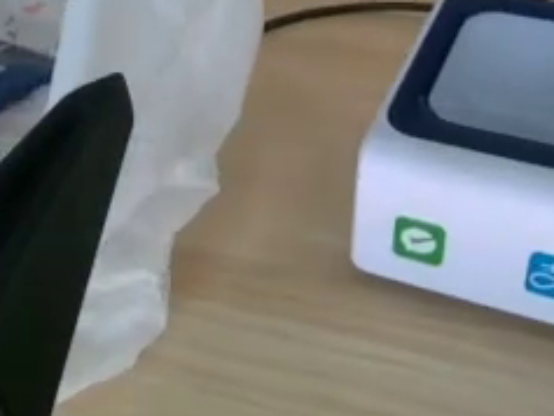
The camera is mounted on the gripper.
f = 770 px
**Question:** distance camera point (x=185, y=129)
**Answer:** approximately 24.6 centimeters

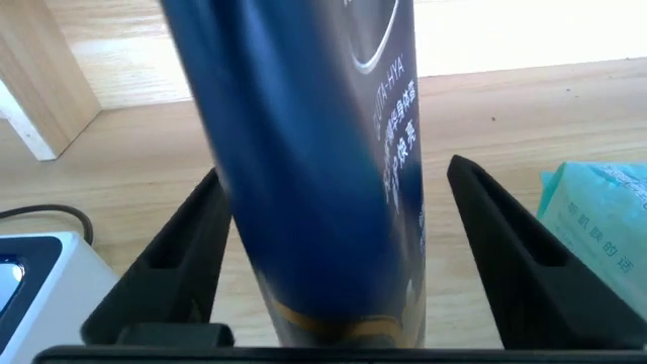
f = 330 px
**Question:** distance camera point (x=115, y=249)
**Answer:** approximately 22.5 centimeters

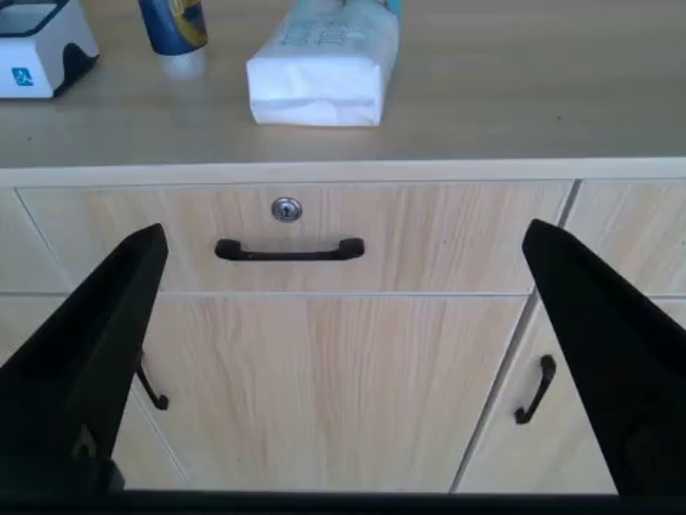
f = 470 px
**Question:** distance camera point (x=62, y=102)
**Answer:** approximately 40.9 centimeters

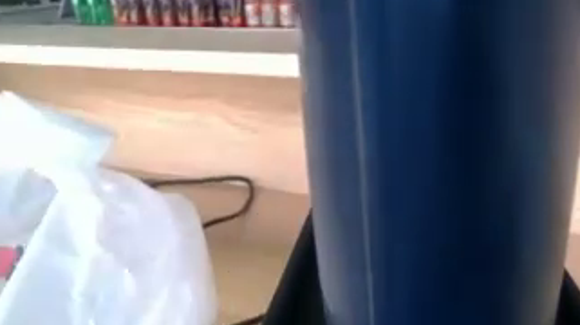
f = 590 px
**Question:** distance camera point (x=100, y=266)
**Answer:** approximately 26.8 centimeters

